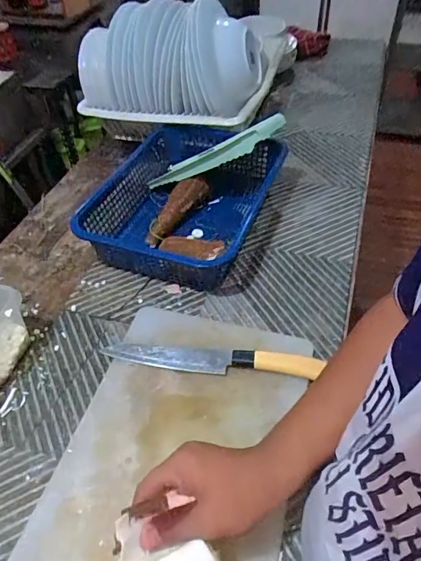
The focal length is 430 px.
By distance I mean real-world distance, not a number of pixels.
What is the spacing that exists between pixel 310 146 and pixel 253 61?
205 mm

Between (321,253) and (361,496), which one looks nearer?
(361,496)

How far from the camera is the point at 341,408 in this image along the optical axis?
1.298ft

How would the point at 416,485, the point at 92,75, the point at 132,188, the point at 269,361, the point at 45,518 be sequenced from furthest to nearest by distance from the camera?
the point at 92,75, the point at 132,188, the point at 269,361, the point at 45,518, the point at 416,485

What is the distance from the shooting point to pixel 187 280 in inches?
26.01

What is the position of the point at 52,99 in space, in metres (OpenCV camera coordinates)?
(-0.585, -0.670, 1.607)

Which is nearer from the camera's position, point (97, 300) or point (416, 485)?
point (416, 485)

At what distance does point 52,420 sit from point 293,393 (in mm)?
291

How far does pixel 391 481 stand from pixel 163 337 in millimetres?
381

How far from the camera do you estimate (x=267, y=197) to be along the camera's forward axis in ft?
2.59

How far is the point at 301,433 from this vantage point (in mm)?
387

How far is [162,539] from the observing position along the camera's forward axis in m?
0.35

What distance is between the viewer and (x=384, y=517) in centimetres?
26.6

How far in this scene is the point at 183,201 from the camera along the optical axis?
742 millimetres

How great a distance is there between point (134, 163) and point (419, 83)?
2332 millimetres

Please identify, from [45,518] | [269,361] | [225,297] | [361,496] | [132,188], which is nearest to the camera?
[361,496]

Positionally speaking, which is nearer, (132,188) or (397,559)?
(397,559)

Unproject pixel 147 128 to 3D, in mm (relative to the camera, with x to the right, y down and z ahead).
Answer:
(-125, -302, 860)

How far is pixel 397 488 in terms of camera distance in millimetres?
254

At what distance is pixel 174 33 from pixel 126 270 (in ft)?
1.33

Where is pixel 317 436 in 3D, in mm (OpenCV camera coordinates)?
(94, 138, 381)

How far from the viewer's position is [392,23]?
222.8 cm

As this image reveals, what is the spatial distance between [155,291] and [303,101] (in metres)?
0.67
